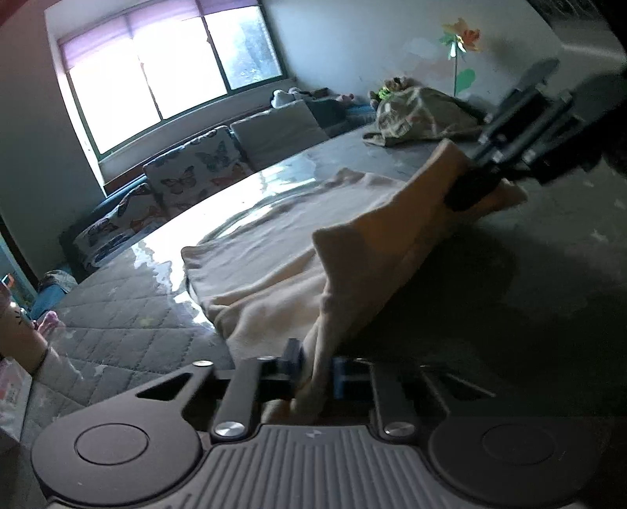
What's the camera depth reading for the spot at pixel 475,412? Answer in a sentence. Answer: As far as I can tell, the spot at pixel 475,412 is 2.4in from the camera.
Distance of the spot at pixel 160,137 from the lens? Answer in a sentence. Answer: The estimated depth of the spot at pixel 160,137 from the camera is 81.8in.
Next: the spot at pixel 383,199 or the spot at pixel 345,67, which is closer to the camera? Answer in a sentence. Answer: Looking at the spot at pixel 383,199 and the spot at pixel 345,67, the camera sits closer to the spot at pixel 383,199.
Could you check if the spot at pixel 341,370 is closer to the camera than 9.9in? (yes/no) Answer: yes
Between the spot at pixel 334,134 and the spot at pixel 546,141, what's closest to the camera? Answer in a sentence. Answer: Looking at the spot at pixel 334,134 and the spot at pixel 546,141, the camera sits closer to the spot at pixel 546,141.
